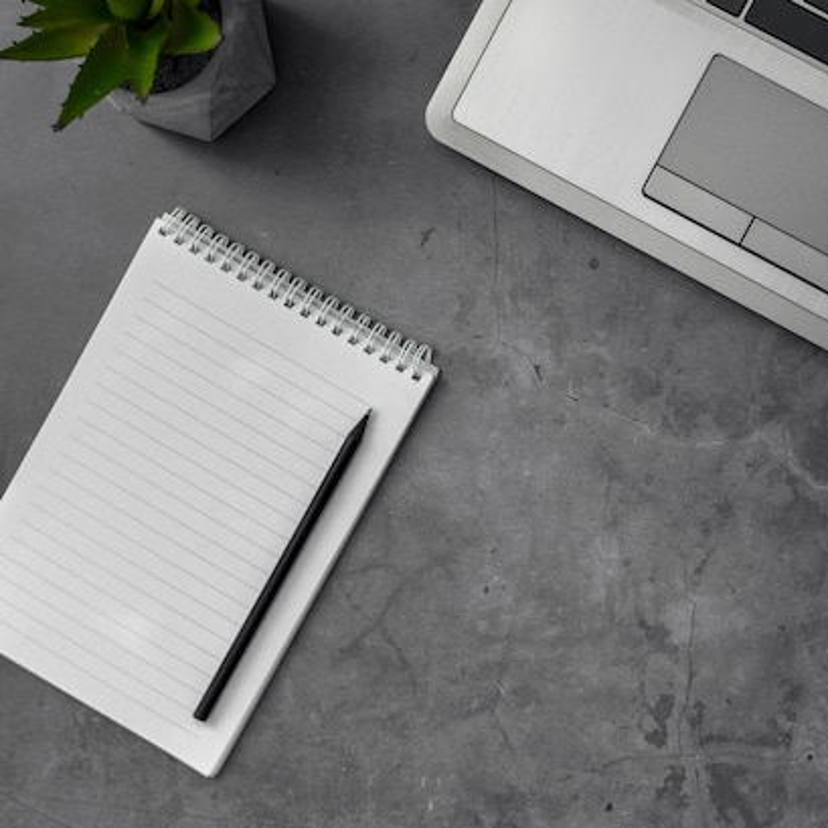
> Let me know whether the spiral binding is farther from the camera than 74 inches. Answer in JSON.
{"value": false}
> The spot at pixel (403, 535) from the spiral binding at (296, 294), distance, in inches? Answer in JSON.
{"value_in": 5}
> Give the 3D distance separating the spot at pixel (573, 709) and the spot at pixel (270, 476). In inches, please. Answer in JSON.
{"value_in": 7}
